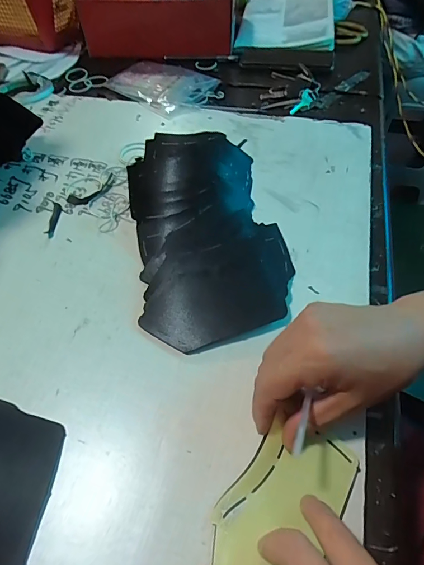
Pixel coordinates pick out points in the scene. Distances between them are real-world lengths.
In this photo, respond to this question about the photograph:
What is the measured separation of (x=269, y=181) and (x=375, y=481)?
0.34 m

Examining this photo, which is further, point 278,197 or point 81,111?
point 81,111

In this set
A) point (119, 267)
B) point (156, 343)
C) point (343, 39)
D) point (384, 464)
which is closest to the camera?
point (384, 464)

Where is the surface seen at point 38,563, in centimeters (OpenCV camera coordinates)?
(-11.3, 18.2, 24.6)

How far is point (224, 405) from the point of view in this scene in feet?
1.01

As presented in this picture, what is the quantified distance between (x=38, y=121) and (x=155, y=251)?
10.97 inches

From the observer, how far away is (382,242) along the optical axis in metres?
0.41

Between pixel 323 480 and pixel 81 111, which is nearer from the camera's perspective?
pixel 323 480

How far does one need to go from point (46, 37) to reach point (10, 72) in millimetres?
94

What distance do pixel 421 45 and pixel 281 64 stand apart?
0.80 metres

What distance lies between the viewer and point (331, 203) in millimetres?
448

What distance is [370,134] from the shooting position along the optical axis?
530mm

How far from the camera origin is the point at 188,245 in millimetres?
380

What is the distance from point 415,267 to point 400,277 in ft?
0.27

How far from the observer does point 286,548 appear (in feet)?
0.66

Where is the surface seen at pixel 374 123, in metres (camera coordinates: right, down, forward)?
(0.236, -0.231, 0.552)

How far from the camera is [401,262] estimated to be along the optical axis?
1351mm

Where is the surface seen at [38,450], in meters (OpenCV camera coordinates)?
(-0.130, 0.126, 0.285)

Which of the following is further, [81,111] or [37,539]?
[81,111]

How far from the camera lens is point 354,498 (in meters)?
0.26

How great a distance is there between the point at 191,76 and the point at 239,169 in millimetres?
273

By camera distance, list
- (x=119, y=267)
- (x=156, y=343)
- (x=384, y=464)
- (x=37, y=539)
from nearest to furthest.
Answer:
(x=37, y=539) → (x=384, y=464) → (x=156, y=343) → (x=119, y=267)

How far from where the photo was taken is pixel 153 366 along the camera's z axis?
0.33 metres
